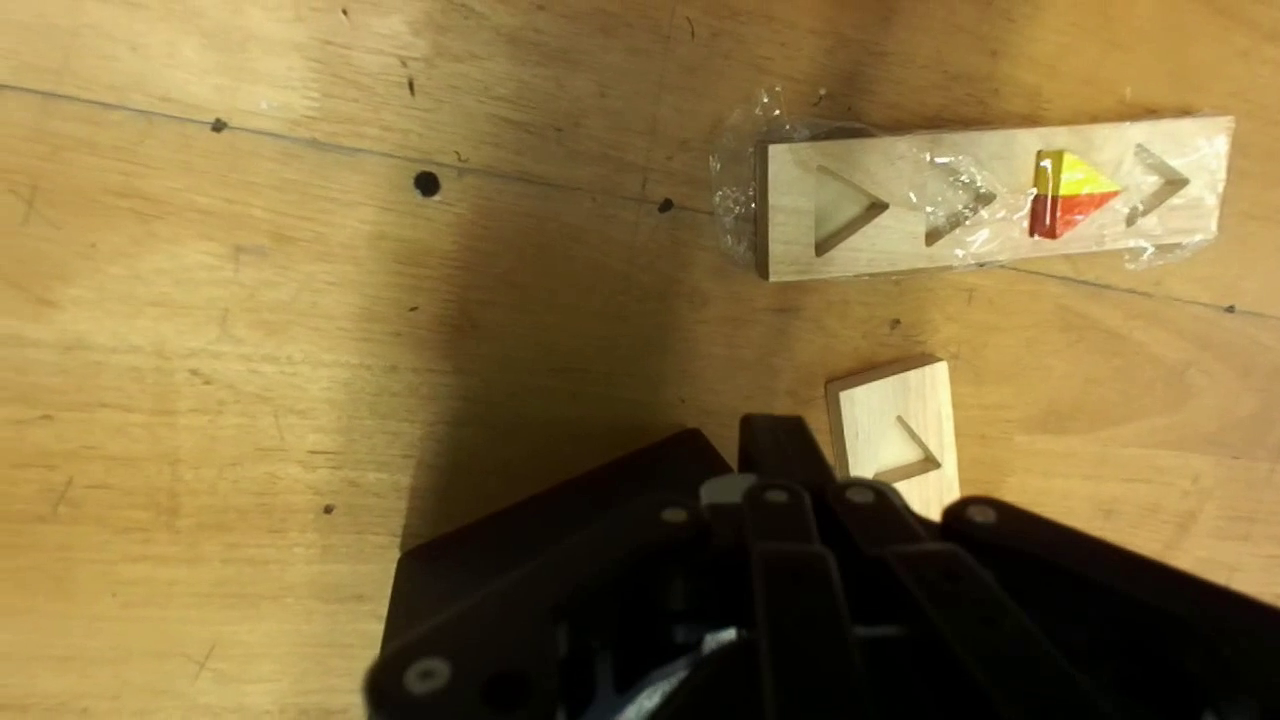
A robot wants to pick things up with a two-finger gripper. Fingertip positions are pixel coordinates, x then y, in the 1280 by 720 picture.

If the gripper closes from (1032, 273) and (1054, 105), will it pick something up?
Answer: Yes

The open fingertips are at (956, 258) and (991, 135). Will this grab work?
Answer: No

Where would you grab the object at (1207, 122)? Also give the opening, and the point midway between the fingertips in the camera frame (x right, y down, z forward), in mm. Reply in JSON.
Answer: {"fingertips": [[989, 291], [1011, 100]], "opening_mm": 79, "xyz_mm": [150, -70, 309]}

